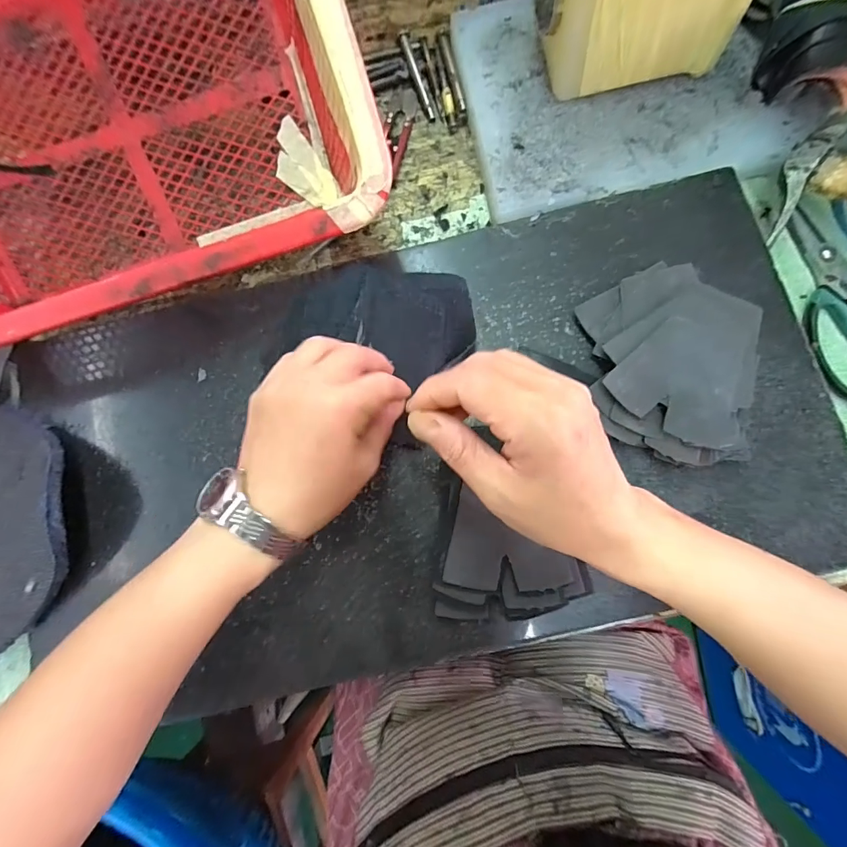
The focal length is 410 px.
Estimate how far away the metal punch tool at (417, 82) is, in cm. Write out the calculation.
Opposite edges: (400, 33), (433, 122)
Actual span across the line of sight ≈ 8.8 cm
Span in the image = √((433 − 400)² + (122 − 33)²) = 95 px
Depth = focal length × actual span / span in the image = 410 × 8.8 / 95 = 38.0 cm
